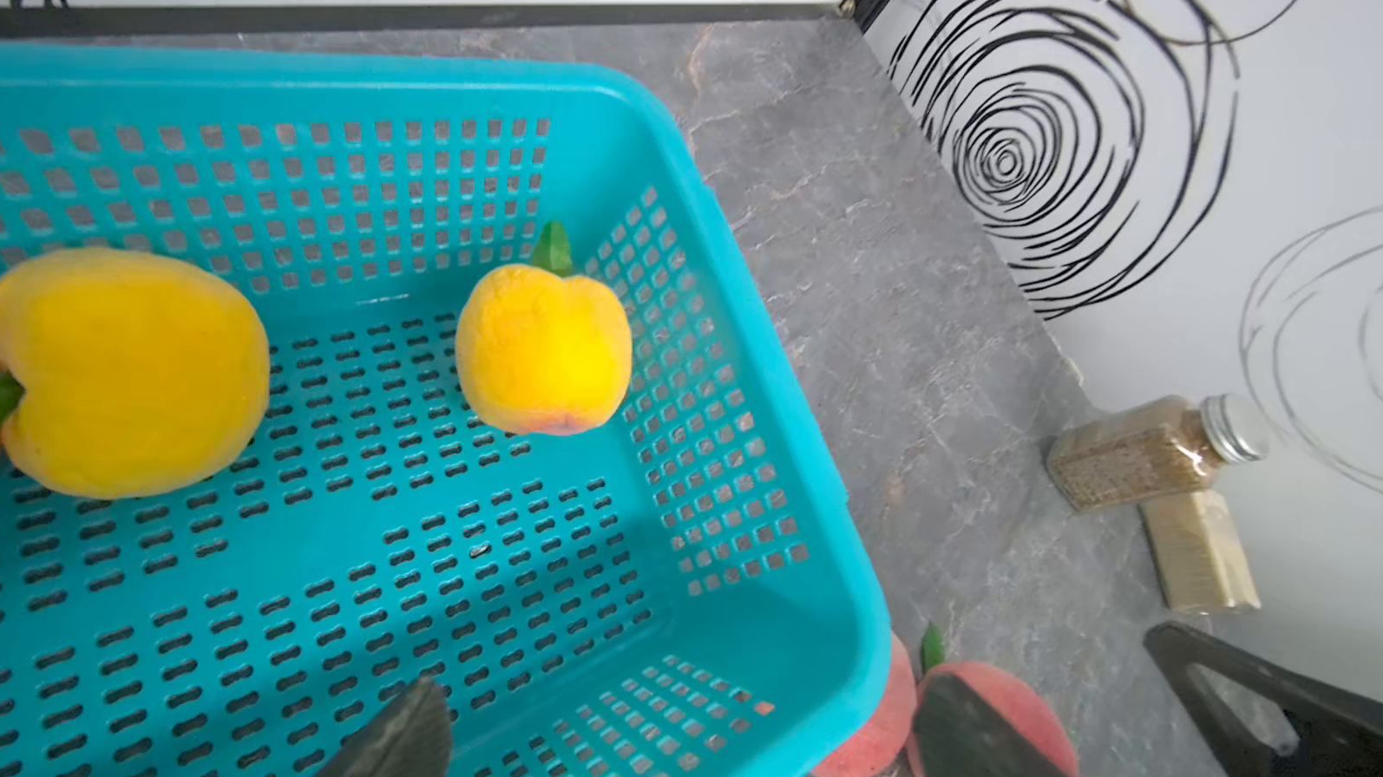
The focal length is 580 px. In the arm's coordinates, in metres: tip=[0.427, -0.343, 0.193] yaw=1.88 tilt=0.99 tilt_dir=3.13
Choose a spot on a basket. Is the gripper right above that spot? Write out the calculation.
Basket: pixel (122, 666)
Spot straight below the gripper: (493, 683)
Gap right in the image ≈ -0.126 m
Gap up in the image ≈ 0.006 m
Image right, in the arm's axes = (cos(yaw), sin(yaw)) = (cos(1.88), sin(1.88)) = (-0.304, 0.953)
Image up, in the arm's axes = (-sin(yaw), cos(yaw)) = (-0.953, -0.304)
Move = gap right × image right + gap up × image up = -0.126 × (-0.304, 0.953) + 0.006 × (-0.953, -0.304) = (0.033, -0.122) m
New position = tip + move = (0.427, -0.343) + (0.033, -0.122) = (0.460, -0.465) m
Length of the move = √(0.033² + (-0.122)²) = 0.126 m
Lined up (within 0.02 m)? 0.126 ≥ 0.02, so no
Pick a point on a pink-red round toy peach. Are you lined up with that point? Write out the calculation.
Pink-red round toy peach: pixel (868, 753)
Spot straight below the gripper: (493, 683)
Gap right in the image ≈ 0.146 m
Gap up in the image ≈ -0.026 m
Image right, in the arm's axes = (cos(yaw), sin(yaw)) = (cos(1.88), sin(1.88)) = (-0.304, 0.953)
Image up, in the arm's axes = (-sin(yaw), cos(yaw)) = (-0.953, -0.304)
Move = gap right × image right + gap up × image up = 0.146 × (-0.304, 0.953) + (-0.026) × (-0.953, -0.304) = (-0.020, 0.147) m
New position = tip + move = (0.427, -0.343) + (-0.020, 0.147) = (0.407, -0.196) m
Length of the move = √((-0.020)² + 0.147²) = 0.148 m
Lined up (within 0.02 m)? 0.148 ≥ 0.02, so no
